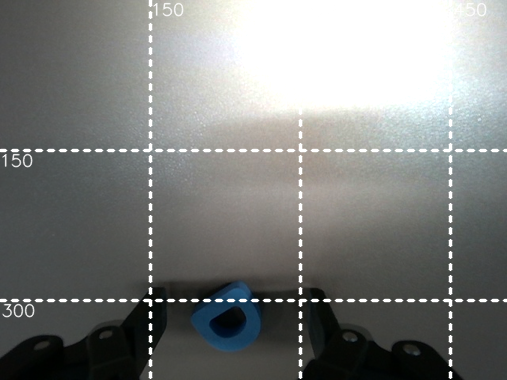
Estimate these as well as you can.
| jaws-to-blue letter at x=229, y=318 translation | Left by 0.4 centimetres, then down by 0.6 centimetres, then forward by 0.3 centimetres. |
